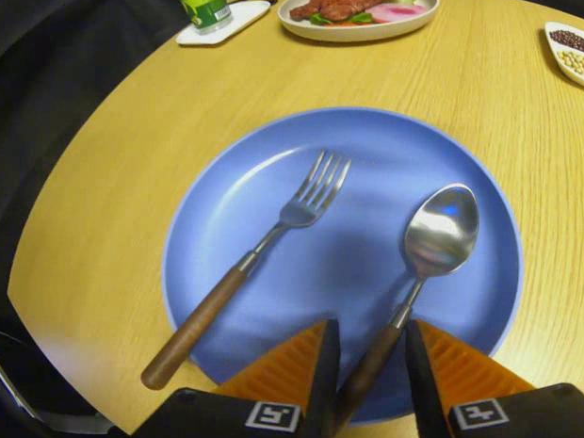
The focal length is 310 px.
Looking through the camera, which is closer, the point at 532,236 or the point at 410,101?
the point at 532,236

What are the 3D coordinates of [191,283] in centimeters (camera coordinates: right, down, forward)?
(-6.7, 4.7, 19.0)

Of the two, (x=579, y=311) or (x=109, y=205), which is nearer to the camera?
(x=579, y=311)

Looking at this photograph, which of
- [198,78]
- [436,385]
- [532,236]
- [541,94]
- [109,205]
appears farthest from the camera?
[198,78]

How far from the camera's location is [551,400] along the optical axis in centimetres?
4.7

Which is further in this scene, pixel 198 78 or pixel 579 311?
pixel 198 78

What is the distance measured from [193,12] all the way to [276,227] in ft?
1.428

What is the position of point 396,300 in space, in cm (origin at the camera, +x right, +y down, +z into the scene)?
(5.4, 5.2, 15.6)

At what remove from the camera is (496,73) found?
0.700 ft

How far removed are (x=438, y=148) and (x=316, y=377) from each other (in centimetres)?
16.2

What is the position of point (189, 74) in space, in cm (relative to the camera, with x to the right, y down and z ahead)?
(-14.8, -20.8, 35.1)

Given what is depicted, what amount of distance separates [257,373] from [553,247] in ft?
0.600

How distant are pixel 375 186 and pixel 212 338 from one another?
150mm

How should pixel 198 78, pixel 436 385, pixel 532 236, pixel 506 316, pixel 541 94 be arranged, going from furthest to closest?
pixel 198 78
pixel 541 94
pixel 532 236
pixel 506 316
pixel 436 385

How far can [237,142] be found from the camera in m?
0.204

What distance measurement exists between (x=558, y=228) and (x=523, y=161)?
2.47 inches

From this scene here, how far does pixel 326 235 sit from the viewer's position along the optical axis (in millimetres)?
186

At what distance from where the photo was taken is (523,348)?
4.83 inches

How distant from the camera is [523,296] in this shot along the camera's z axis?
135 millimetres

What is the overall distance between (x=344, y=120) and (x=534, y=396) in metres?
0.203

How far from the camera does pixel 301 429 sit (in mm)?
66

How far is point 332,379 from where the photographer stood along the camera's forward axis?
0.350 feet

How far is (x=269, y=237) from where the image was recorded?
0.616 feet
